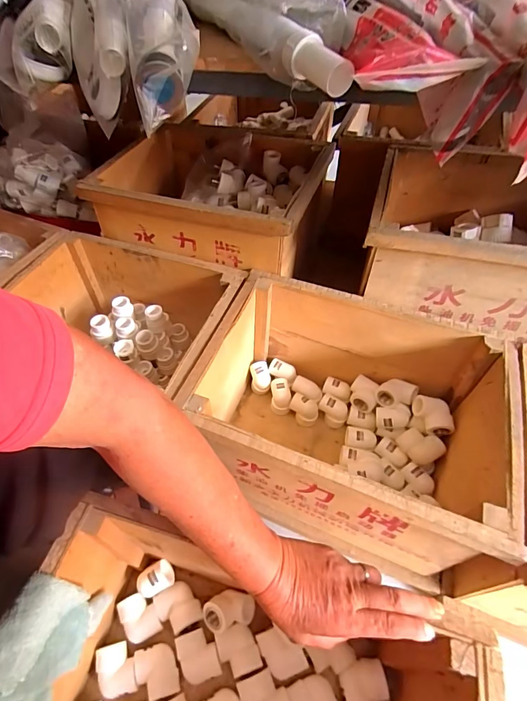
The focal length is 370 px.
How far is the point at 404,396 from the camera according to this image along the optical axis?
0.694 metres

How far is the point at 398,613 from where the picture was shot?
35.6 centimetres

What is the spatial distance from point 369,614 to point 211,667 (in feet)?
0.988

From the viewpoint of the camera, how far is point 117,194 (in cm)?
63.3

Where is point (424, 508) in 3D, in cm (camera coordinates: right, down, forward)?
(16.4, 16.6, 42.3)

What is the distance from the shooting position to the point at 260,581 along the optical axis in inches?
13.14

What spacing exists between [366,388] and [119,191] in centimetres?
57.3

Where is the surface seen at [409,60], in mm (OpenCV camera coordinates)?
(123, -256, 340)

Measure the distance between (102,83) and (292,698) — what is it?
84.2 cm

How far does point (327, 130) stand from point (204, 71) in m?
0.669

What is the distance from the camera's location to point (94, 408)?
205 mm

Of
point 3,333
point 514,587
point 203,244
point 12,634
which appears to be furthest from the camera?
point 203,244

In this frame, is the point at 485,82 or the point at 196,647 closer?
the point at 485,82

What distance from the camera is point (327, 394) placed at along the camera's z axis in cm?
75.5

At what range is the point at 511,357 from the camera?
0.563 m

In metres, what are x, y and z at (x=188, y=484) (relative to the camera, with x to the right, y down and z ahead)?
(-0.057, 0.095, 0.264)

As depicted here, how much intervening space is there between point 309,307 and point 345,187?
378mm

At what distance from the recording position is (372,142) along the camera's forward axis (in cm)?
77.1

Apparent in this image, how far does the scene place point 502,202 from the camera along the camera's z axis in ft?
2.508

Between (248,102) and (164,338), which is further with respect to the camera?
(248,102)

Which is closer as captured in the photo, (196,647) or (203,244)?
(196,647)

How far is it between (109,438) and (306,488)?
0.362 meters

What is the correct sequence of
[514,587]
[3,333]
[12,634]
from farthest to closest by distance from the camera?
1. [514,587]
2. [12,634]
3. [3,333]
